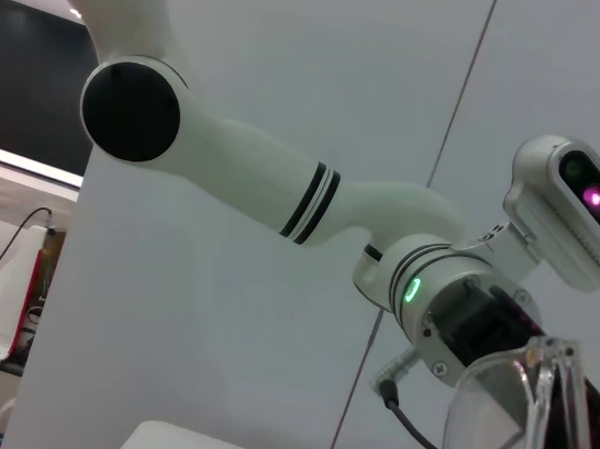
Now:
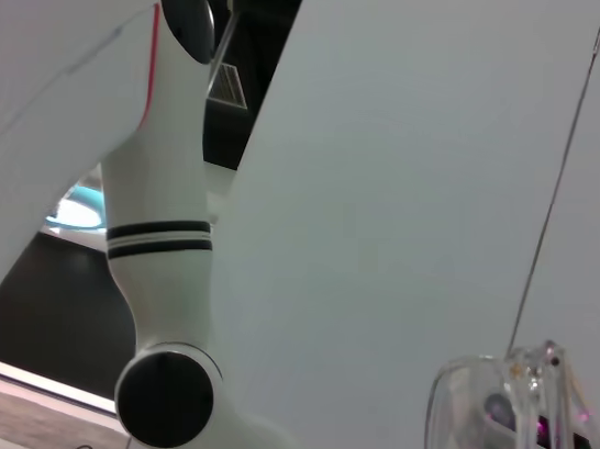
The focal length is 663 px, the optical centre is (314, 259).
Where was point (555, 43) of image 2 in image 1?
out of view
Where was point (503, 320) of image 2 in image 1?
[456, 71]
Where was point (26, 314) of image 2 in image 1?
out of view
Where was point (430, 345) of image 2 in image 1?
[380, 96]
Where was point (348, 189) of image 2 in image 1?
out of view
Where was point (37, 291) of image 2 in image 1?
out of view
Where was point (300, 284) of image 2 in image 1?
[248, 28]
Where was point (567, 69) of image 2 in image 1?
out of view
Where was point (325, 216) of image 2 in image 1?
out of view
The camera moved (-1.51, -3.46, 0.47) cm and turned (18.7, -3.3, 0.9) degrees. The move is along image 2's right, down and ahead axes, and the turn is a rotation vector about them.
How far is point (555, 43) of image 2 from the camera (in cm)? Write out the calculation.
Same point in image 1: out of view, so can't triangulate
Depth by eye ≈ 86.1 cm
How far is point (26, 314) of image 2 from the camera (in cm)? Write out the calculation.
Same point in image 1: out of view, so can't triangulate
Depth by eye ≈ 497.2 cm
